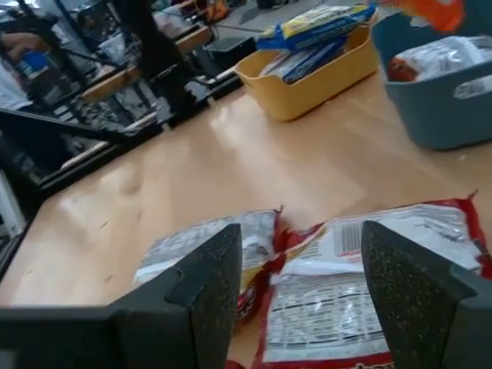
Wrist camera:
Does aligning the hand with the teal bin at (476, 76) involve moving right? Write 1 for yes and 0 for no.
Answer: 1
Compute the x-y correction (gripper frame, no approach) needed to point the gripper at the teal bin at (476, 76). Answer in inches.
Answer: right by 6 inches, up by 2 inches
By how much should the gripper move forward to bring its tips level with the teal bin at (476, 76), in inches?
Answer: 6 inches
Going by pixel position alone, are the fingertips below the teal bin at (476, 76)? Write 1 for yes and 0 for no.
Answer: 1
